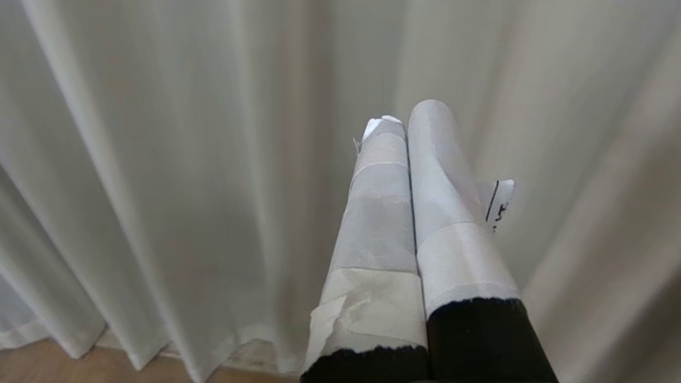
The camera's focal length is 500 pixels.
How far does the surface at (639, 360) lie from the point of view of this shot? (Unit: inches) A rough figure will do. approximately 20 in
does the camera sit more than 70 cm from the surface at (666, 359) no
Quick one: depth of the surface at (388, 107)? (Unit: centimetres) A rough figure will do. approximately 49 cm
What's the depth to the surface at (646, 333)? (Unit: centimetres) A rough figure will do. approximately 49 cm
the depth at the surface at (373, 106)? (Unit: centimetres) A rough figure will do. approximately 50 cm
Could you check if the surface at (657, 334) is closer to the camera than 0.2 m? no
